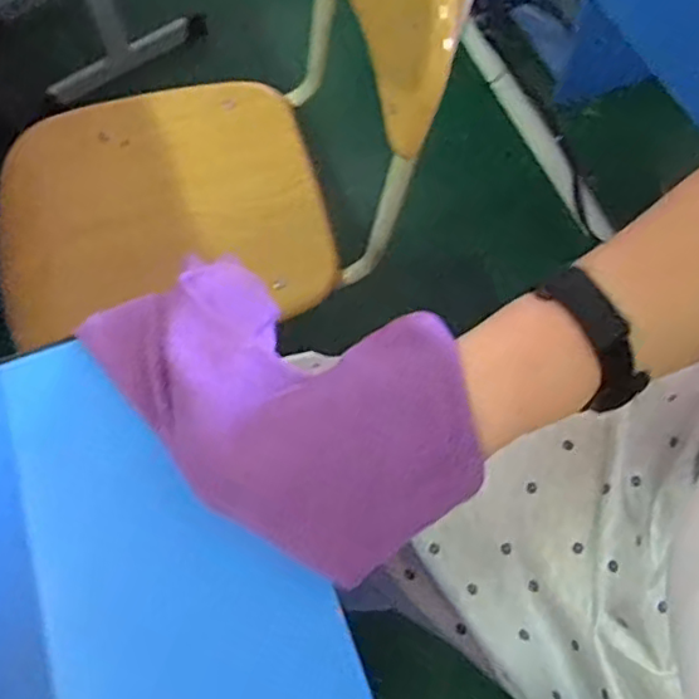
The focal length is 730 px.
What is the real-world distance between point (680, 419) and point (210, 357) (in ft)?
1.06

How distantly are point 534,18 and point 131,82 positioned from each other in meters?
0.77

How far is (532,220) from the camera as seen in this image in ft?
4.06

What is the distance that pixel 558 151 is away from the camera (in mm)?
1303

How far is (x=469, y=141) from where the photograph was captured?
4.195ft

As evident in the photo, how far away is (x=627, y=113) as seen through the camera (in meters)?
1.21

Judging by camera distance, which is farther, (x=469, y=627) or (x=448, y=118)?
(x=448, y=118)

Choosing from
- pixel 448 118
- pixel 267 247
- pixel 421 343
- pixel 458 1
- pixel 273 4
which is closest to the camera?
pixel 421 343

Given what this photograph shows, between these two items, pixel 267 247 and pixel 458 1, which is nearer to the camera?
pixel 458 1

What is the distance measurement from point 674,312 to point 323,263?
1.389 feet

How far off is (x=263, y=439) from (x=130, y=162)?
1.716 ft

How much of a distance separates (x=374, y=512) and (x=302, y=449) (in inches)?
2.01

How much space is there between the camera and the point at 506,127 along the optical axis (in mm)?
1326

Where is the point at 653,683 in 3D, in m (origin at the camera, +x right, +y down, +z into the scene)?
(0.174, 0.192, 0.419)

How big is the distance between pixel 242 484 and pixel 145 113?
22.84 inches

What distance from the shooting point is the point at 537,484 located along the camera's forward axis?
0.49 m

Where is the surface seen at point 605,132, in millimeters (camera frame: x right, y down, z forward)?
(435, -369, 1243)

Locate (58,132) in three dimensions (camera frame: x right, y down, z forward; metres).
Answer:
(-0.328, -0.245, 0.823)

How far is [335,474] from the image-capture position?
0.39 m

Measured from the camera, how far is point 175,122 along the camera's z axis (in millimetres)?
833

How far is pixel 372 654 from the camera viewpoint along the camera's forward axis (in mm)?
1042

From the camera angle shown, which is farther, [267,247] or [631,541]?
[267,247]

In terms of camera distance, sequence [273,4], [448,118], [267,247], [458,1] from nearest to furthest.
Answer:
[458,1] → [267,247] → [448,118] → [273,4]
